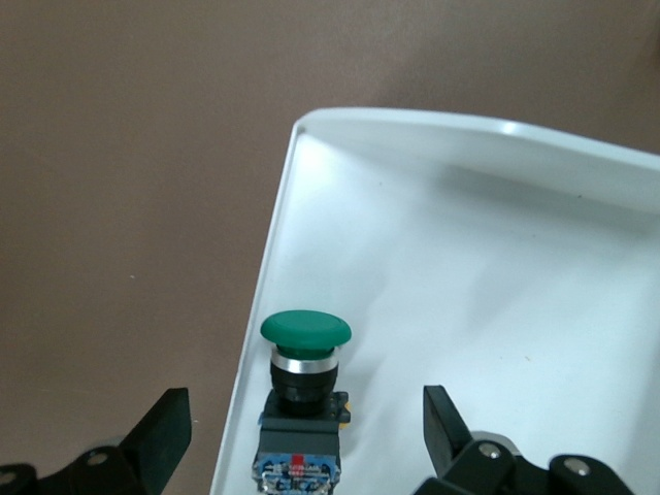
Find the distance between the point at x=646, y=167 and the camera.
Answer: 13.4 centimetres
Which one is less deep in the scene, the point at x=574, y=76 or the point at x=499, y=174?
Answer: the point at x=499, y=174
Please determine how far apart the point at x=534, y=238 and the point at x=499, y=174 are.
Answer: 3.6 centimetres
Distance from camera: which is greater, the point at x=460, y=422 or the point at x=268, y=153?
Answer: the point at x=268, y=153
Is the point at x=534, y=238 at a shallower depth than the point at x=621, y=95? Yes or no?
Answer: yes
